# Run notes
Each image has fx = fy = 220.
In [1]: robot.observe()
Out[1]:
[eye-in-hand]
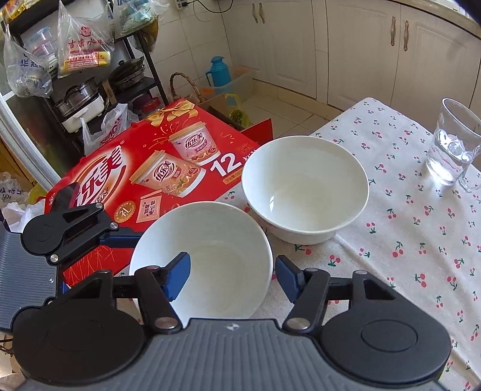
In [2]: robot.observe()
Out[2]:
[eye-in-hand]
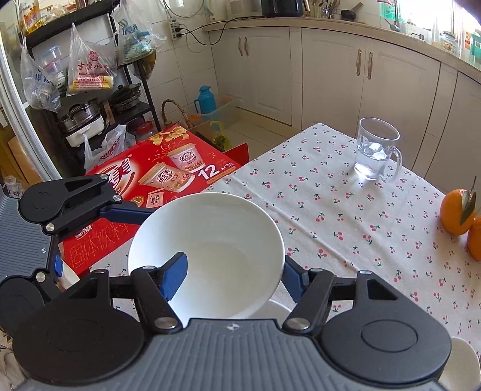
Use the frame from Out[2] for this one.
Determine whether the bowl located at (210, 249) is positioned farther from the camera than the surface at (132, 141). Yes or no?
No
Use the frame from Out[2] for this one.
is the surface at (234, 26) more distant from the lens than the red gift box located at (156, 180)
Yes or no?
Yes
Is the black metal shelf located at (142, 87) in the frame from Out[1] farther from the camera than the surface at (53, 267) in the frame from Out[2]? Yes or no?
Yes
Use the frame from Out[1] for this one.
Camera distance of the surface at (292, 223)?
~0.215 m
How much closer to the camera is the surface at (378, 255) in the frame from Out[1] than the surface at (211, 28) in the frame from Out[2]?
1.093 m
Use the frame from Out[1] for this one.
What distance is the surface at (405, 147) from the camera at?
~0.247 m
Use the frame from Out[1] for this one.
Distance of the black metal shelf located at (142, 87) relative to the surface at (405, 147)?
~1.189 m
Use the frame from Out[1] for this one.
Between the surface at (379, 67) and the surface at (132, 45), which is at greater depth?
The surface at (132, 45)
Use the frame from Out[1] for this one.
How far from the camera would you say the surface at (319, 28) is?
~0.785 m
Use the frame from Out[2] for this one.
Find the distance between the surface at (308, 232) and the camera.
~0.306 m
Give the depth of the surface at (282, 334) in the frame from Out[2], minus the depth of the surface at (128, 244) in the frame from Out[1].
-0.130 m
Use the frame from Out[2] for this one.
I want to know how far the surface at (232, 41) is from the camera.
~1.277 m
